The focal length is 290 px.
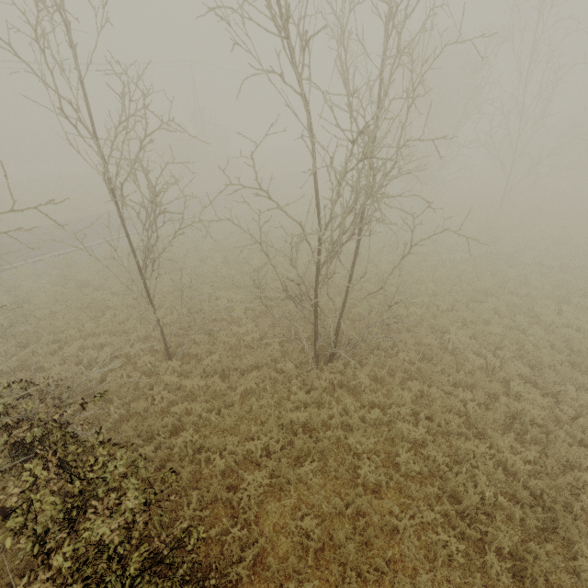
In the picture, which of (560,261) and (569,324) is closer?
(569,324)

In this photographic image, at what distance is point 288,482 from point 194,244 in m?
14.7

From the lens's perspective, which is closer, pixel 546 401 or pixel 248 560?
pixel 248 560

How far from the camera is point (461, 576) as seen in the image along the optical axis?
5207mm

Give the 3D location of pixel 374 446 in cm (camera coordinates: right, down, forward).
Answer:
(204, 387, 748)

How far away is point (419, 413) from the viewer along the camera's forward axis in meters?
8.25

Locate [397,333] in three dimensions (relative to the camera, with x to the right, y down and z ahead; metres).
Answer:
(3.87, 1.50, 11.01)

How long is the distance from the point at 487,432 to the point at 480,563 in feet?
9.63

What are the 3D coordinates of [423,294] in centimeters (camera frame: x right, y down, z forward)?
(540, 2, 1230)

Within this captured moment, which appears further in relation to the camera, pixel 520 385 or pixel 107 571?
pixel 520 385

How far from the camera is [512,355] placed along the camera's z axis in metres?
9.60

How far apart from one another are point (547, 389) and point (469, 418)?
2.85m

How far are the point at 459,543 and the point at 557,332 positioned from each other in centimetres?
882

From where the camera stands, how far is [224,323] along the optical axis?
11.4 meters

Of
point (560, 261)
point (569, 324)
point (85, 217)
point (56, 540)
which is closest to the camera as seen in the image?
point (56, 540)

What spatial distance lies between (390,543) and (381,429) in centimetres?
241

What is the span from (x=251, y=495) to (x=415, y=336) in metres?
7.10

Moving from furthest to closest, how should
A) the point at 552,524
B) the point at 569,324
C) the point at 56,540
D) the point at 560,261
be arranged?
the point at 560,261 > the point at 569,324 > the point at 552,524 > the point at 56,540

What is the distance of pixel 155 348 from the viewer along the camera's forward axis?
415 inches

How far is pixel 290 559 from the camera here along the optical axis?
5223 millimetres

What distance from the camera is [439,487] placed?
6.63 meters

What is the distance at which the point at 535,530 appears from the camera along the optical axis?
577cm

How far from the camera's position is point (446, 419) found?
7594mm
